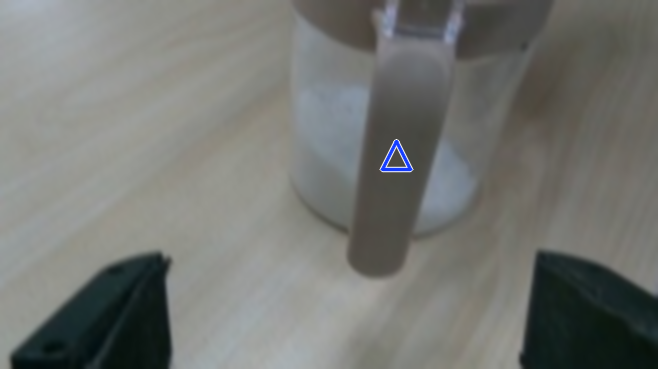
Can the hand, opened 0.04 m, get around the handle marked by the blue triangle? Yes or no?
yes
